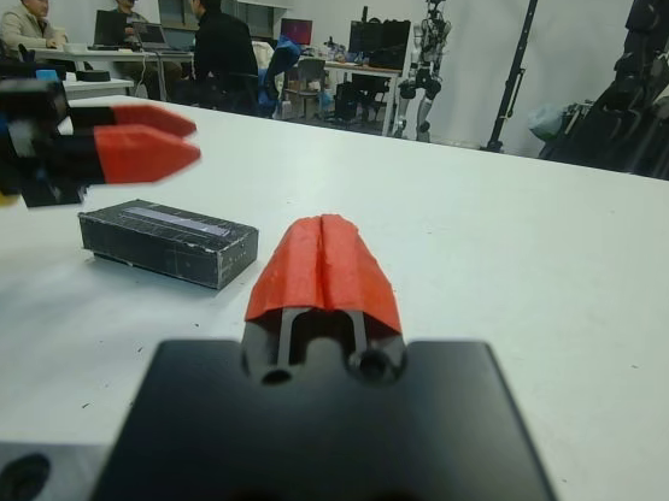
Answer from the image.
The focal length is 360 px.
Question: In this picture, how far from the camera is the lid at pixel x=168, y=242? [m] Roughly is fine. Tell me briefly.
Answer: From the lens, the lid at pixel x=168, y=242 is about 0.23 metres away.

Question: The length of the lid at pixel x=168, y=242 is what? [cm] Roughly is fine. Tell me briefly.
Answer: Taking its longest dimension, the lid at pixel x=168, y=242 measures about 12 centimetres.

